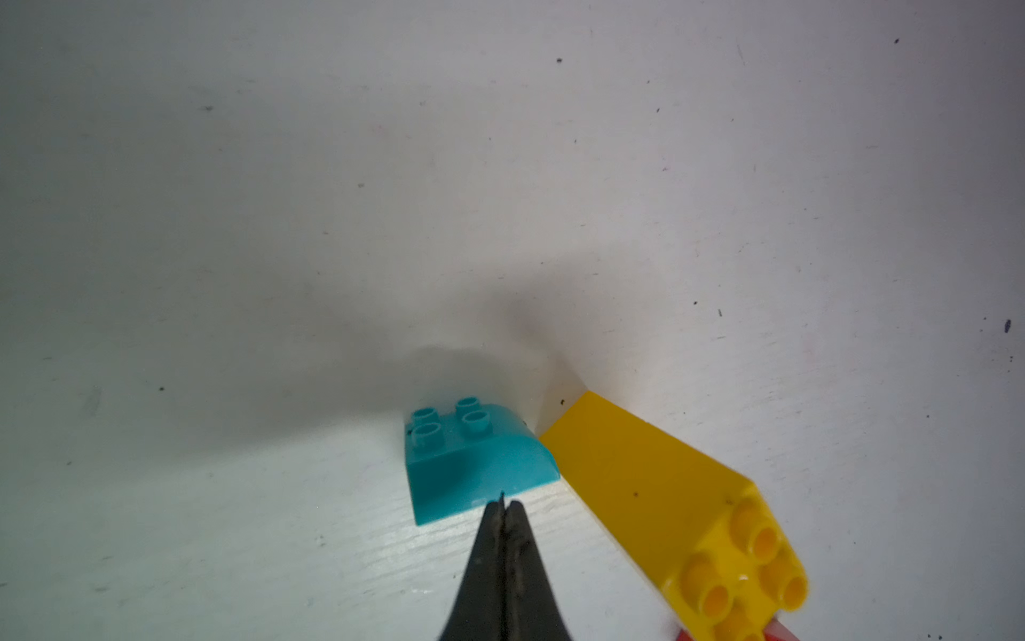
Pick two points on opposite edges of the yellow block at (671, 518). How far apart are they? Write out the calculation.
Real size ≈ 3.2 cm
Endpoints: (628, 553), (732, 470)
Apparent size = √((732 - 628)² + (553 - 470)²) = 133 px
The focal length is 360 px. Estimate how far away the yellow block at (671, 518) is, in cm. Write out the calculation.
Distance from the camera = focal length · real size / apparent size = 360 · 3.2 / 133 = 8.7 cm
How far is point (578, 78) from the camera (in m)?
0.143
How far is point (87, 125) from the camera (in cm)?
10.5
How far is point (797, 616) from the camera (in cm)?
20.2
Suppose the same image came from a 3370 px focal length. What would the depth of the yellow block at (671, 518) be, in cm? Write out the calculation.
Distance from the camera = focal length · real size / apparent size = 3370 · 3.2 / 133 = 81.1 cm
